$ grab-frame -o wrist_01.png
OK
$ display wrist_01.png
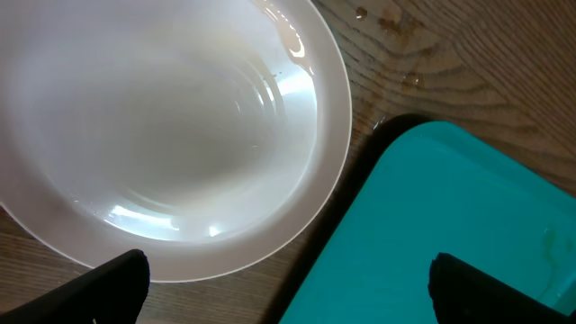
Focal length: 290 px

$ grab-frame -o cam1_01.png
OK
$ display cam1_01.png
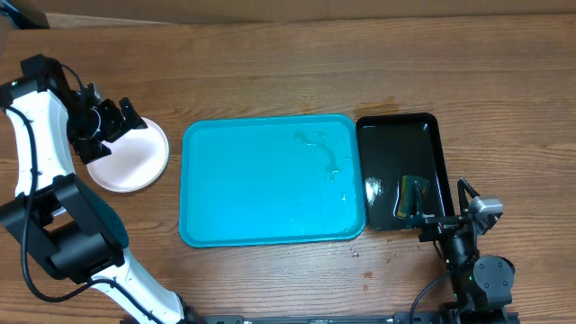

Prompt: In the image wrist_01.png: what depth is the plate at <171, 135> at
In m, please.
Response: Around 0.179 m.

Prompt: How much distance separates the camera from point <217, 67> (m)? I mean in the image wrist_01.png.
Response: Around 0.172 m.

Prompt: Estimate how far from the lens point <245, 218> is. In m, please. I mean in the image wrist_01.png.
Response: Around 0.208 m.

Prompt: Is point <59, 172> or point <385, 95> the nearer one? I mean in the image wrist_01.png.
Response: Point <59, 172>.

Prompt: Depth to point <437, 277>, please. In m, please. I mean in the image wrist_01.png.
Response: Around 0.091 m.

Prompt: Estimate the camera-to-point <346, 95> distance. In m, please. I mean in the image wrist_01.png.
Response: Around 0.176 m.

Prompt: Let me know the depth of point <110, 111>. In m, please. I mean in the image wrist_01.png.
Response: Around 0.165 m.

